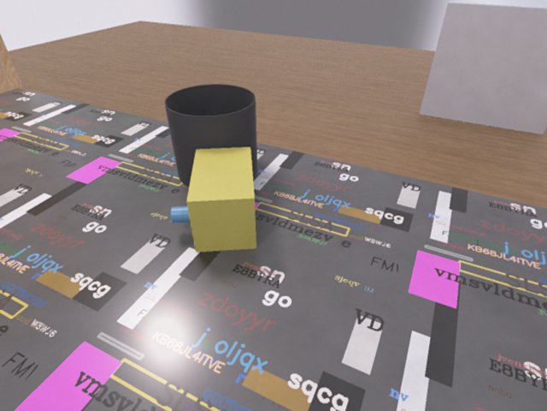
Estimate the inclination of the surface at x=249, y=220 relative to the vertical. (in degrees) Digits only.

0

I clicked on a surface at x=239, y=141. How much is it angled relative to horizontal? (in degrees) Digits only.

90

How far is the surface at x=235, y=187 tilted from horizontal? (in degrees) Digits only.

0

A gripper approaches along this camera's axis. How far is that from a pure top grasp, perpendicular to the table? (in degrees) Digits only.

53

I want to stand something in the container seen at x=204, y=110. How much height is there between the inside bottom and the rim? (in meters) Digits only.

0.096

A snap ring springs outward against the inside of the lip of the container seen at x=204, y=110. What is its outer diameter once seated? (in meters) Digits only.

0.110

